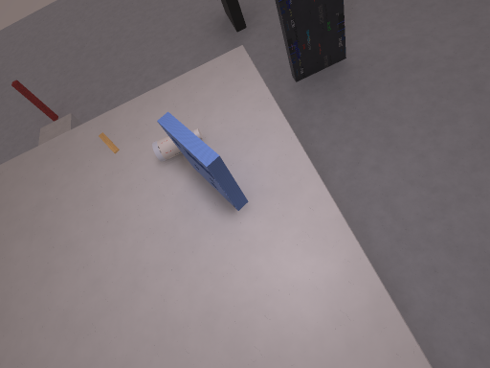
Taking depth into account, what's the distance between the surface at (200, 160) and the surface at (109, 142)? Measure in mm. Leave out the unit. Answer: 544
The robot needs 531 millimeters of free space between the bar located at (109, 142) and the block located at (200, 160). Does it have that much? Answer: No.
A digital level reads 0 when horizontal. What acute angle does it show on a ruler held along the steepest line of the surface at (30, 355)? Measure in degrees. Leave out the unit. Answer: 0
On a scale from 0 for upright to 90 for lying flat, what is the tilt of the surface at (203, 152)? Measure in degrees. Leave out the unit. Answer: 90
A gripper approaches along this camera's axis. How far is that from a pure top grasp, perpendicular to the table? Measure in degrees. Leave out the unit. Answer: 36
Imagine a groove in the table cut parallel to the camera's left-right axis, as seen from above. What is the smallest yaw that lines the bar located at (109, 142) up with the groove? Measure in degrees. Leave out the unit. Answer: 47
